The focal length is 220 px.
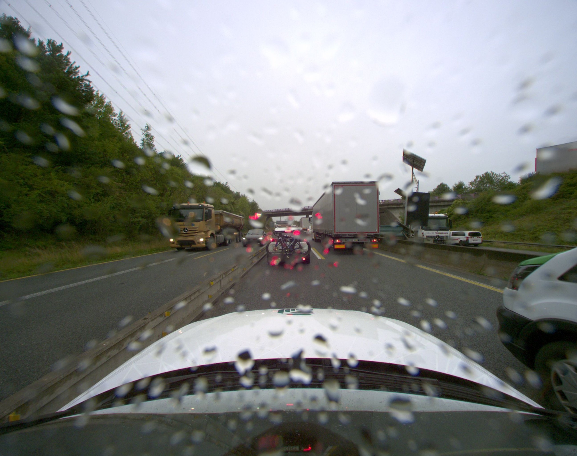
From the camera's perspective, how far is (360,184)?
11.6 meters

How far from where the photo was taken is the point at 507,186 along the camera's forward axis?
2058 inches

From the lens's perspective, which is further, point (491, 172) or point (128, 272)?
point (491, 172)

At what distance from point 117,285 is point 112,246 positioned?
11.5m

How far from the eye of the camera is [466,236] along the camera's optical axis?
2633 centimetres

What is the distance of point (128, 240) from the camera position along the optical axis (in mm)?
16720

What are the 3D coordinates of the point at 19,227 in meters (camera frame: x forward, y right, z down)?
(9.57, -12.09, 0.04)

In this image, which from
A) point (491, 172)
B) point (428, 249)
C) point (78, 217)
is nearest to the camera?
point (428, 249)

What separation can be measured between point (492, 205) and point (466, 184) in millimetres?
33396

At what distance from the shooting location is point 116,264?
9.32 metres

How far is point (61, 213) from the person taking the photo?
11689mm

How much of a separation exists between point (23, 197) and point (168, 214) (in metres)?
12.2

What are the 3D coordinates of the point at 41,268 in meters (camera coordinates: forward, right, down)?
(8.17, -9.49, 1.57)

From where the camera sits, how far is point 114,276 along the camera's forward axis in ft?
22.9

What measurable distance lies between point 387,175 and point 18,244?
18.1 m

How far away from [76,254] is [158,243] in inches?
289

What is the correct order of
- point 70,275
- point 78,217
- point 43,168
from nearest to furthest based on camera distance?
point 70,275 → point 78,217 → point 43,168

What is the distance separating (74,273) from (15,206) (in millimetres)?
6191

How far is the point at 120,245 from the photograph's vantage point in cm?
1539

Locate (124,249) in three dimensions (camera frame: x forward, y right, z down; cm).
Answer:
(1339, -1043, 137)

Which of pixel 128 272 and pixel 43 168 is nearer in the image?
pixel 128 272

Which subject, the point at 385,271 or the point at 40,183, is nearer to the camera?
the point at 385,271

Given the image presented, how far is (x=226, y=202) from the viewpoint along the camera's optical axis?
156 ft
